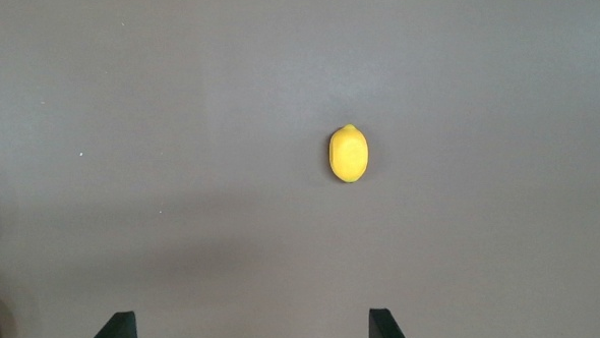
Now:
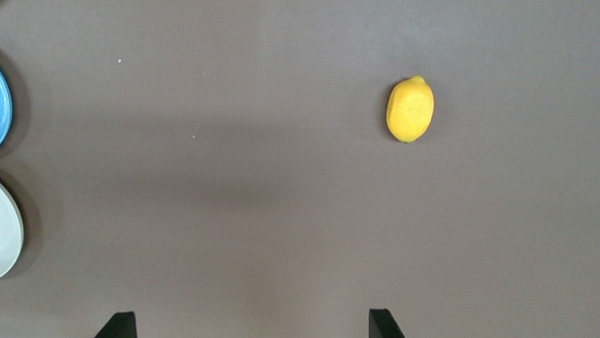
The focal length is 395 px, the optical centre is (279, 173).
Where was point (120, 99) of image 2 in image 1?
[85, 189]
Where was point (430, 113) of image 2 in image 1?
[366, 154]
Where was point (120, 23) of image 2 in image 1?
[78, 121]
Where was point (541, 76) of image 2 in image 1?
[448, 108]
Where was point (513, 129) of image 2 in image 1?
[438, 155]
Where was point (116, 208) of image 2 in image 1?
[92, 295]
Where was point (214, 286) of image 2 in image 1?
out of view
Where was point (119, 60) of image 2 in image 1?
[80, 154]
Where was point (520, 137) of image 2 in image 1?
[445, 161]
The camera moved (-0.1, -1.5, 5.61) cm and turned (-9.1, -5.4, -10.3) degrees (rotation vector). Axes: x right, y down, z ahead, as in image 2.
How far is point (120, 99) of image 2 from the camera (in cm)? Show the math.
Match in image 1: (85, 189)
Lens distortion: small
Corrected for the turn = (85, 189) rotated by (9.1, 5.4, 10.3) degrees = (133, 96)
Parallax in x = 133 − 120 = 13 px
Pixels from centre = 133 − 279 = -146 px
Depth = (focal length × move right − pixels from centre × move ahead) / parallax = (395 × (-0.1) − (-146) × 5.61) / 13 = (-39.5 − (-819.06)) / 13 = 779.56 / 13 = 60.0 cm
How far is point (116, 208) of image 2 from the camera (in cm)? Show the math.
Match in image 1: (92, 295)
Lens distortion: small
Corrected for the turn = (92, 295) rotated by (9.1, 5.4, 10.3) degrees = (128, 196)
Parallax in x = 128 − 116 = 12 px
Pixels from centre = 128 − 279 = -151 px
Depth = (focal length × move right − pixels from centre × move ahead) / parallax = (395 × (-0.1) − (-151) × 5.61) / 12 = (-39.5 − (-847.11)) / 12 = 807.61 / 12 = 67.3 cm
